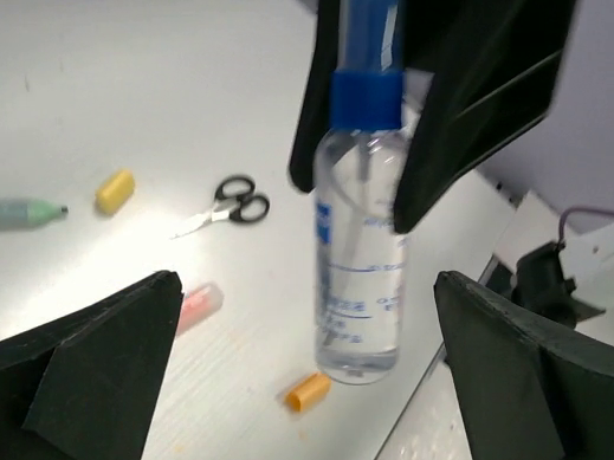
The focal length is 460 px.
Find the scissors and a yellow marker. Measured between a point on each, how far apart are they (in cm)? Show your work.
Scissors: pixel (236, 193), depth ≈ 51.3 cm
Yellow marker: pixel (115, 192), depth ≈ 43.2 cm
Gap across the image ≈ 9.8 cm
Depth gap = 51.3 - 43.2 = 8.1 cm
Total distance = sqrt(gap across the image^2 + depth gap^2) = sqrt(9.8^2 + 8.1^2) = 12.7 cm
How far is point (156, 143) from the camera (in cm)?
50.1
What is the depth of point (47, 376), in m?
0.080
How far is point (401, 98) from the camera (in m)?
0.137
